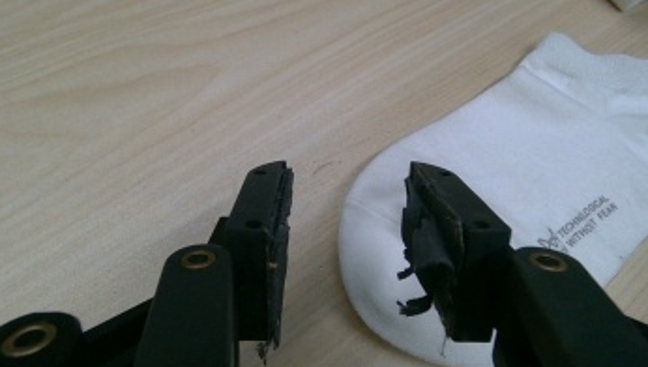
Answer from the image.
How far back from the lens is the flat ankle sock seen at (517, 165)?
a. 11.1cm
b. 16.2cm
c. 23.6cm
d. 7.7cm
b
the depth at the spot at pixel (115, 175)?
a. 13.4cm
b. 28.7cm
a
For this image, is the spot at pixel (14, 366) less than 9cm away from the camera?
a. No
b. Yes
b
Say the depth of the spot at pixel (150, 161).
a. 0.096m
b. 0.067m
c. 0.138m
c
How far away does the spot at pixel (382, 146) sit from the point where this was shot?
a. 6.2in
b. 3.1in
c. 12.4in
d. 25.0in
a
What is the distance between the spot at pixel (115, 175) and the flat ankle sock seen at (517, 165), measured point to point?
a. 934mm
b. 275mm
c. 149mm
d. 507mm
c
